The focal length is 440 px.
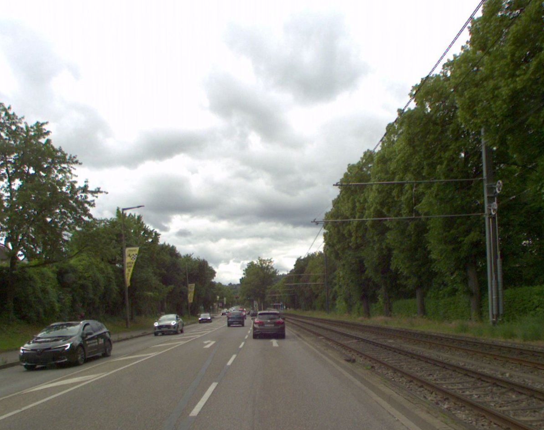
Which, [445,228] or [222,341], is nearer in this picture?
[222,341]

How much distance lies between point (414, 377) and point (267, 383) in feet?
11.0

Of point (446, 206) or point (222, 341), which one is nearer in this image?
point (222, 341)

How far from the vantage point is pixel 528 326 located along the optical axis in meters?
15.9

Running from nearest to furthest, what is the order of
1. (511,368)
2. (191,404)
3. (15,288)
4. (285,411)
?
(285,411) → (191,404) → (511,368) → (15,288)

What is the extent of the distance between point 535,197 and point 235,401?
18.9 m

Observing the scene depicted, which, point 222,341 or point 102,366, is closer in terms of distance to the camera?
point 102,366

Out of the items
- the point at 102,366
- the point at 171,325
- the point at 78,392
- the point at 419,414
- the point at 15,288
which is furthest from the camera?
the point at 171,325

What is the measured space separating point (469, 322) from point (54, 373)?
20.5 meters

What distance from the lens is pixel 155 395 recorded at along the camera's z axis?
7.49 metres

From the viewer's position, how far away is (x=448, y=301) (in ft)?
94.7

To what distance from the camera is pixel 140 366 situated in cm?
1190

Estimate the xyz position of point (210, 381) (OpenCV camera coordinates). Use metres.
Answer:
(-1.32, 3.45, 8.85)

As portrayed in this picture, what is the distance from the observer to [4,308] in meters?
25.0

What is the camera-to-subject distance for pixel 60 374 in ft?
35.8

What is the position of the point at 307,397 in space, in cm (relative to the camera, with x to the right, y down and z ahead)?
(60, 305, 713)

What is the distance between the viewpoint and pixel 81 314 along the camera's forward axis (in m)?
30.9

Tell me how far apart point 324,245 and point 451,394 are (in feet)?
174

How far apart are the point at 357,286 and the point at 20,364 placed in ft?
121

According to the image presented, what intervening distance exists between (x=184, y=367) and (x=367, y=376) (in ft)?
17.2

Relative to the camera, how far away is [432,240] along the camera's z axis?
2759cm

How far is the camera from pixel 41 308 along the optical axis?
26218mm

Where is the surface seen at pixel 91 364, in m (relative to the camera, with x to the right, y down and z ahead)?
(-5.75, 4.62, 13.33)
